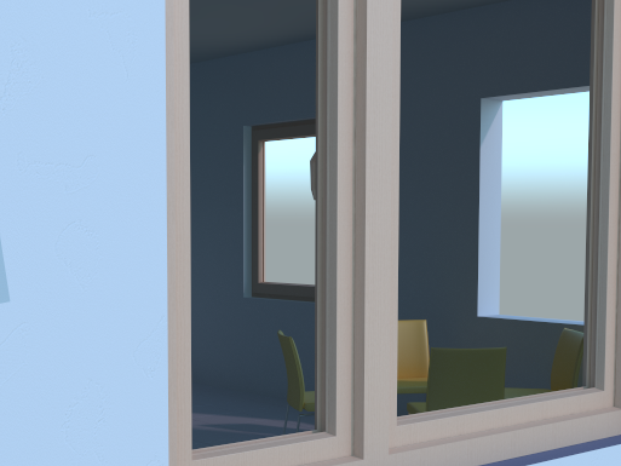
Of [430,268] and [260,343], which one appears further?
[260,343]

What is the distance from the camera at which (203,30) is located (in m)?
7.06

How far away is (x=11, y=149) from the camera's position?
152cm

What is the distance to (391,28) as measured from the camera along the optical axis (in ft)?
6.96

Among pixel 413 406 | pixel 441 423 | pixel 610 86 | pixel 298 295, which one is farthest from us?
pixel 298 295

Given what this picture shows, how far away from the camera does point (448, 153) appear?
648 centimetres

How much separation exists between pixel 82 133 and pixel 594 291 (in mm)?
1544

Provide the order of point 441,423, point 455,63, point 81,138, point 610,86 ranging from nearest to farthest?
point 81,138 < point 441,423 < point 610,86 < point 455,63

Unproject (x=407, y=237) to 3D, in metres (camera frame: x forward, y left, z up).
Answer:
(6.73, -0.60, -0.03)

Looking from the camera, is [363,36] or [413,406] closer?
[363,36]

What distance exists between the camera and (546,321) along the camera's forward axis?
5979 mm

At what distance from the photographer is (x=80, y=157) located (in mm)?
1593

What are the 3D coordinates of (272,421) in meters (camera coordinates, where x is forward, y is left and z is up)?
(6.75, 0.24, -1.20)

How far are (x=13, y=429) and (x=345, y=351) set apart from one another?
29.4 inches

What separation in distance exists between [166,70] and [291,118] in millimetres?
5817

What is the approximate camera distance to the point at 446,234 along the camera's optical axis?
6.49 metres

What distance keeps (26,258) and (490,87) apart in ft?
16.4

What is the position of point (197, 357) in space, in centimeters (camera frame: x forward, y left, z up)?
(842, 89, -98)

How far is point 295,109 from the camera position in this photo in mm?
7525

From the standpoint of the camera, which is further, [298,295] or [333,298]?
[298,295]

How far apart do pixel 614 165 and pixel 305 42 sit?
4.97 m

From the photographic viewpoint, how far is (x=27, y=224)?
1536mm

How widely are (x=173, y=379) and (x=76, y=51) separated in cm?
56
